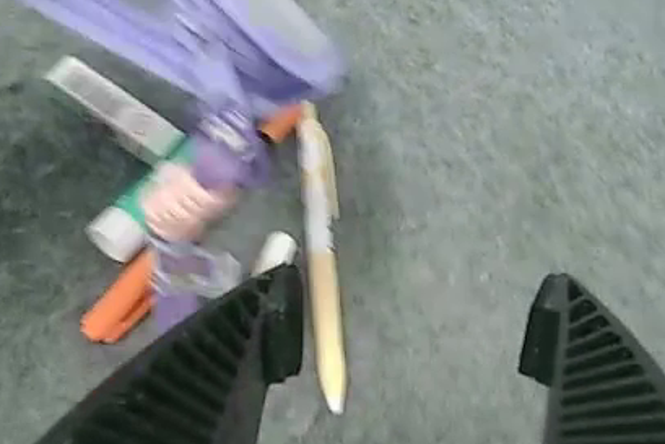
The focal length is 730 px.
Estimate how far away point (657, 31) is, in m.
0.48
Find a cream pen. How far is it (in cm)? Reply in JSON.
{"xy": [319, 262], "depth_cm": 32.7}
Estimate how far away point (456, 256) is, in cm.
35.4
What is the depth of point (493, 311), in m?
0.35
